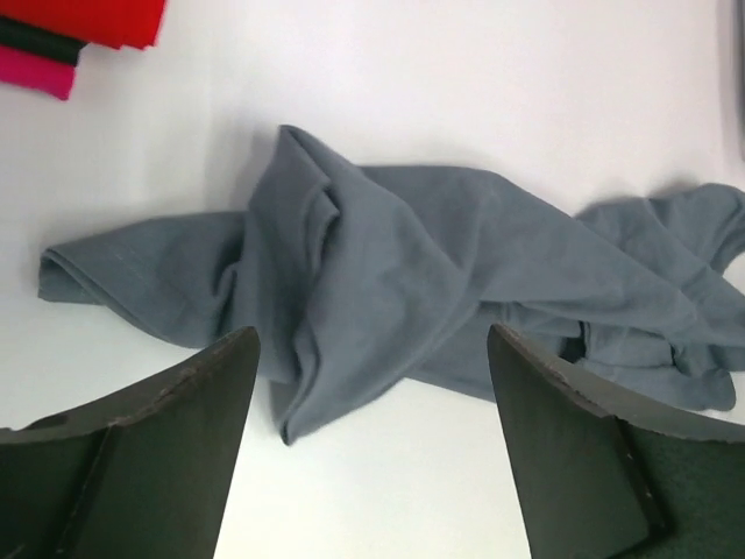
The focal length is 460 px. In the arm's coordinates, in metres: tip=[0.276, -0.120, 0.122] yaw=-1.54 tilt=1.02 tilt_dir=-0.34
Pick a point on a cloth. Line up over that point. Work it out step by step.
Cloth: pixel (21, 69)
Where the gripper would land: (279, 322)
Gap right in the image ≈ -0.106 m
Gap up in the image ≈ 0.103 m
Image right, in the arm's axes = (cos(yaw), sin(yaw)) = (cos(-1.54), sin(-1.54)) = (0.031, -1.000)
Image up, in the arm's axes = (-sin(yaw), cos(yaw)) = (1.000, 0.031)
Move = gap right × image right + gap up × image up = -0.106 × (0.031, -1.000) + 0.103 × (1.000, 0.031) = (0.100, 0.109) m
Goal = tip + move = (0.276, -0.120) + (0.100, 0.109) = (0.376, -0.011) m
Distance to move = √(0.100² + 0.109²) = 0.148 m
Lined up before moving (within 0.02 m)? 0.148 ≥ 0.02, so no
